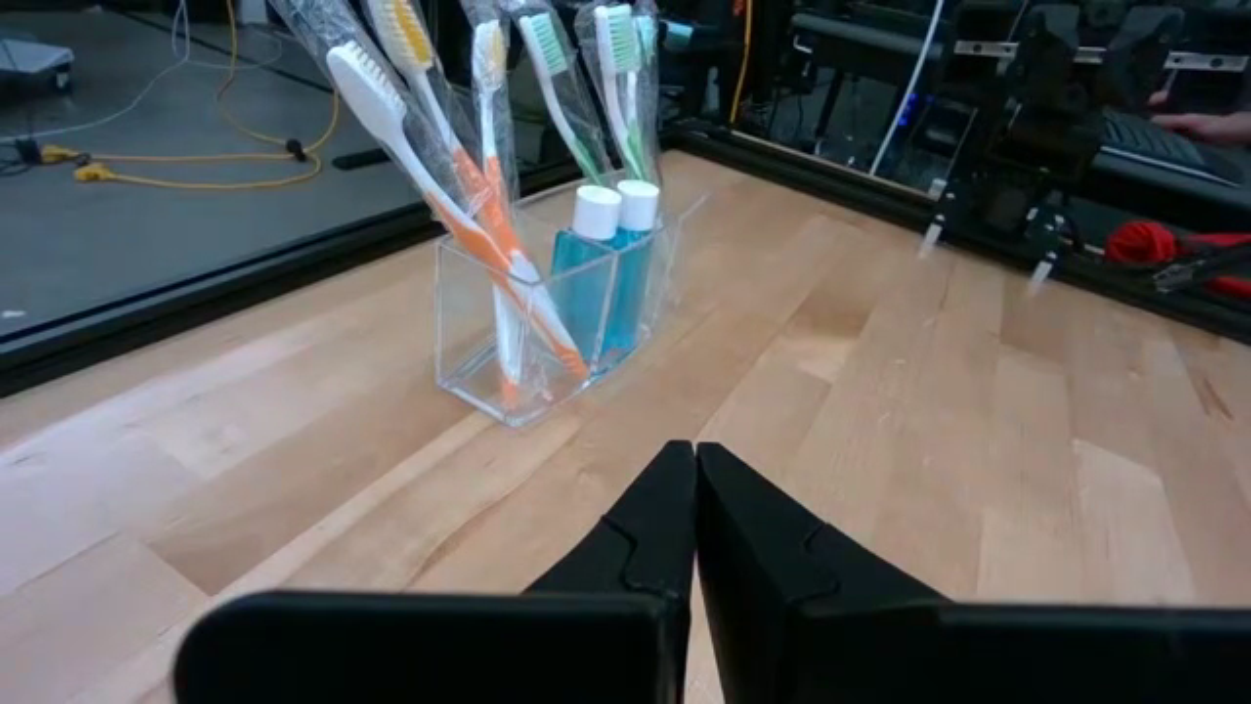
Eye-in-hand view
| measured depth of the white cap @ (597, 206) | 0.30 m |
| longest extent of the small blue bottle @ (583, 253) | 0.08 m |
